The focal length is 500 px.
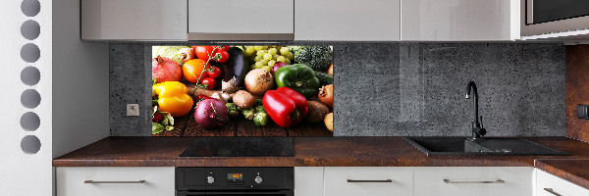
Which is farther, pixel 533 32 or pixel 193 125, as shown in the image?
pixel 193 125

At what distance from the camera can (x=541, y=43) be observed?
8.56 feet

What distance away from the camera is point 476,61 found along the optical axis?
2.62 metres

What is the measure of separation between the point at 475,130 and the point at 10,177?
6.91ft

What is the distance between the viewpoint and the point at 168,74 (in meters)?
2.65

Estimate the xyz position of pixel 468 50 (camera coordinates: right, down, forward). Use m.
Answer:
(0.92, -0.25, 2.62)

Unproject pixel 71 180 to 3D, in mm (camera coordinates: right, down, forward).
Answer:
(-903, 336, 2006)

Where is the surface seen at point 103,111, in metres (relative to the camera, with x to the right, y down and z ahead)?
(-0.99, 0.07, 2.56)

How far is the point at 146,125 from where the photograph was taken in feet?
8.70

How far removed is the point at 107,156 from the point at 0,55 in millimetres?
595

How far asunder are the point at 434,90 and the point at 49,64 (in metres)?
1.84

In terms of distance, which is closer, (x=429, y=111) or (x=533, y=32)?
(x=533, y=32)

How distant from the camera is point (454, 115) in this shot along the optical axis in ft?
8.66

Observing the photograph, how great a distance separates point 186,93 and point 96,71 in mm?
460

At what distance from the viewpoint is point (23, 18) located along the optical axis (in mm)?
2021

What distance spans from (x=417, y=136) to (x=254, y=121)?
872 mm

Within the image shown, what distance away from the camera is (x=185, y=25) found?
224cm

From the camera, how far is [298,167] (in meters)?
1.99

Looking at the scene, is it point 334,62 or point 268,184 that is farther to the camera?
point 334,62

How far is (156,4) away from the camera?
7.32 feet

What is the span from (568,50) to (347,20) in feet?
4.08
